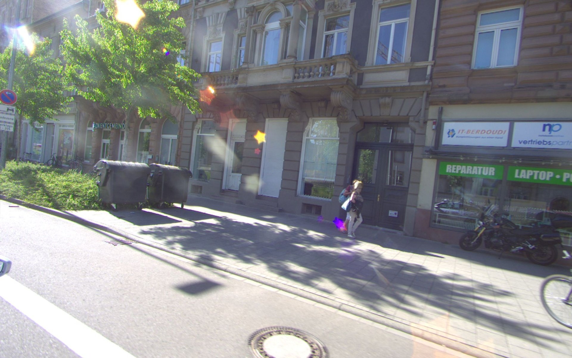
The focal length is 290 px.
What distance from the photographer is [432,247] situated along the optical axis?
8.24 m

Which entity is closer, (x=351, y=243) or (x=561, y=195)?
(x=351, y=243)

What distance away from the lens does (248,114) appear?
13.4 metres

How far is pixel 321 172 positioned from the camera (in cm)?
1189

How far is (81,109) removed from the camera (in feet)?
64.8

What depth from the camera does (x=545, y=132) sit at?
799 cm

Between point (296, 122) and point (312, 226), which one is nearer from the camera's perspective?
point (312, 226)

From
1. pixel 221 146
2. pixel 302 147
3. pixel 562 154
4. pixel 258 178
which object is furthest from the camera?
pixel 221 146

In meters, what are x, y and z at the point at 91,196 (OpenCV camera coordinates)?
(-5.94, 0.27, 8.91)

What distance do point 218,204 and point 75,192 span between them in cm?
513

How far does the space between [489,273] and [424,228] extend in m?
3.32

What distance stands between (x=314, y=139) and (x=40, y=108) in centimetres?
1537

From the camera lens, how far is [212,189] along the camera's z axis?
570 inches

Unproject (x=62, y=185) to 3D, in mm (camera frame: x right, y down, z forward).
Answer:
(-6955, -59, 9103)

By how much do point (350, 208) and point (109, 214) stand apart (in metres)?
6.70

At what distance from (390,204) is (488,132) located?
371 cm

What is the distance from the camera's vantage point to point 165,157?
675 inches

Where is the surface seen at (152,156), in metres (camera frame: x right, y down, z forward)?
(-7.84, -1.72, 17.12)

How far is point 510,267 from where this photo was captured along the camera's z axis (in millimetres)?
6786

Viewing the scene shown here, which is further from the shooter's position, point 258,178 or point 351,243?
point 258,178

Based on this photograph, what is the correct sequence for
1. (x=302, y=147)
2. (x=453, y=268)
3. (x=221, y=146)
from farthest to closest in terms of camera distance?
(x=221, y=146) → (x=302, y=147) → (x=453, y=268)

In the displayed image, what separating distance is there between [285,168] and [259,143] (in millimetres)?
1806

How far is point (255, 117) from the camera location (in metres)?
13.0
